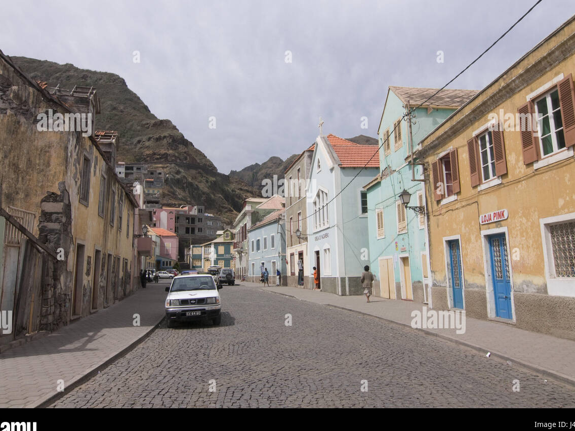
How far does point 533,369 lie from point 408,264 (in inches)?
497

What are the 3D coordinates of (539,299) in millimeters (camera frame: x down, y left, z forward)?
(1959, -5906, 10148)

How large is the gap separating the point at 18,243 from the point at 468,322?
11.5 m

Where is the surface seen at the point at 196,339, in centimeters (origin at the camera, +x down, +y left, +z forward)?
(306, 225, 1072)

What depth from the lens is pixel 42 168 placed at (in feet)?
38.0

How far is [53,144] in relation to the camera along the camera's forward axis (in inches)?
460

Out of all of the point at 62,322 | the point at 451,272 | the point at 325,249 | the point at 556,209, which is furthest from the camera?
the point at 325,249

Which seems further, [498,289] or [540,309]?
[498,289]

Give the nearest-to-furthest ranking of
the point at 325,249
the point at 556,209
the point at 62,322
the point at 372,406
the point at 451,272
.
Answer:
the point at 372,406 < the point at 556,209 < the point at 62,322 < the point at 451,272 < the point at 325,249

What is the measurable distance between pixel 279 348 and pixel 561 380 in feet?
16.7

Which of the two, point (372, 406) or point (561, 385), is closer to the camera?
point (372, 406)

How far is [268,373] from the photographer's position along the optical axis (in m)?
6.90

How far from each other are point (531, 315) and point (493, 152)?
463 cm

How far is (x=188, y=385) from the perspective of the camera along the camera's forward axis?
621cm

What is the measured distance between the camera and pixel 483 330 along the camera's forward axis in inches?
429

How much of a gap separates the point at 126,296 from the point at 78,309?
11760 millimetres

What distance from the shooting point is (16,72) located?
37.5 feet

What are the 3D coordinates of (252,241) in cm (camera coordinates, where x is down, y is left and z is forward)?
(310, 418, 5166)

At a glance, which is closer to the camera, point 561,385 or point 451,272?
point 561,385

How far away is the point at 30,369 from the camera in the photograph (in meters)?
7.12

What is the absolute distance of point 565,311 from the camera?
9.30 m

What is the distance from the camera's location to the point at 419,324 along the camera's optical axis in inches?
490
